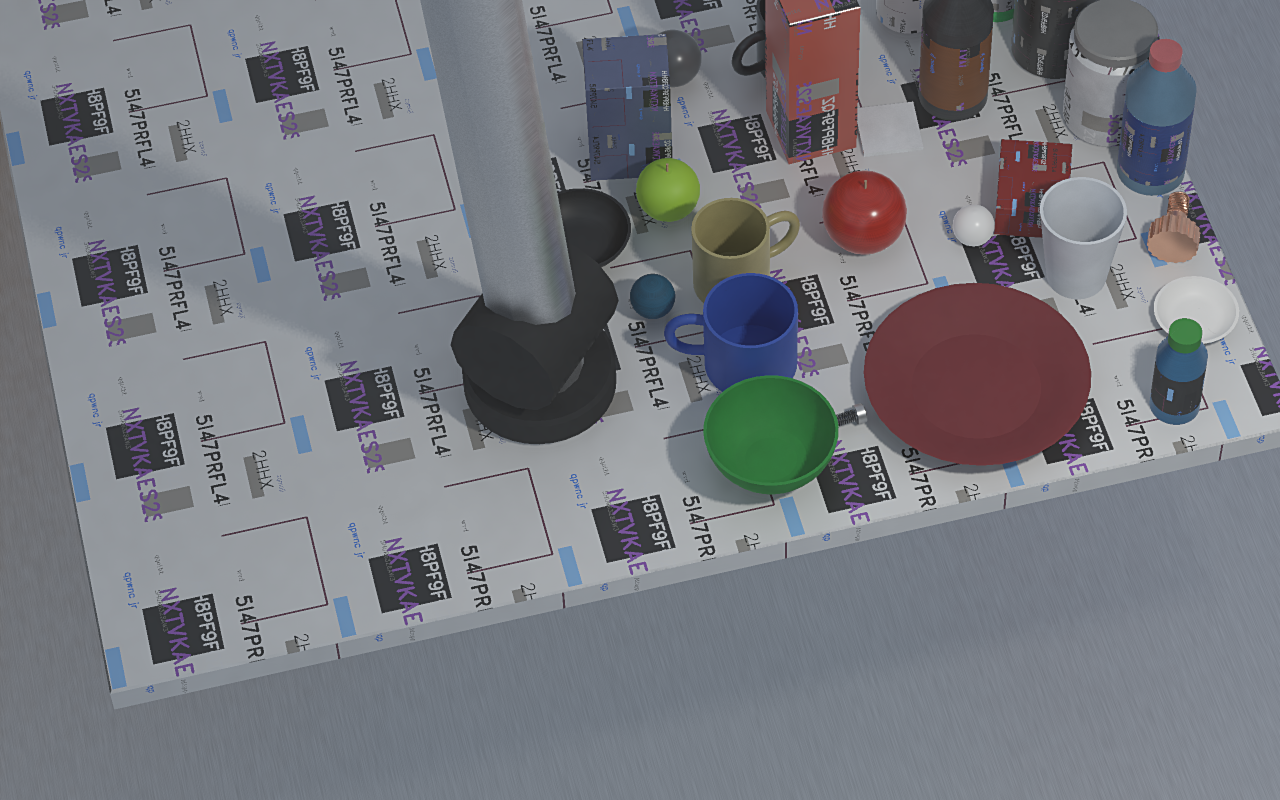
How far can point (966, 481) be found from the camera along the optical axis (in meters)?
3.331

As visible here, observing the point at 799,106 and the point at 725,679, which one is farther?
the point at 725,679

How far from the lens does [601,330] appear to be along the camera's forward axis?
3350mm

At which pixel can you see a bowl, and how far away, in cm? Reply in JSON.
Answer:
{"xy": [771, 434], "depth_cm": 336.2}

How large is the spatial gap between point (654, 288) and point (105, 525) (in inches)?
21.75

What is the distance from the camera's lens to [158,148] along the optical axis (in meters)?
3.592

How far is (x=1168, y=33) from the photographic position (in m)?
4.468

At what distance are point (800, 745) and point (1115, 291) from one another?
0.701 meters

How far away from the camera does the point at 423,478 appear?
3350 millimetres

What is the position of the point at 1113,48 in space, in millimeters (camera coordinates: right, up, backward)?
(447, 332, -3460)

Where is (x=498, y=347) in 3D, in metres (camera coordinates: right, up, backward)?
(-0.127, 0.047, -3.279)

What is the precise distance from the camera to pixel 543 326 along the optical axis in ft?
10.737

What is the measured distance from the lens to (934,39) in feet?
11.485

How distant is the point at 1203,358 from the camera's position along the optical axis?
10.828 ft

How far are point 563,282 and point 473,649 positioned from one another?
0.820 meters

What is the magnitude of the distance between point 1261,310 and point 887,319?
0.940m

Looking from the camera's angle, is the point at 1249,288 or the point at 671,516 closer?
the point at 671,516

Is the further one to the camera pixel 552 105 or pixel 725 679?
pixel 725 679

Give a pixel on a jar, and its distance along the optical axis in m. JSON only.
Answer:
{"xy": [1104, 66], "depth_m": 3.467}
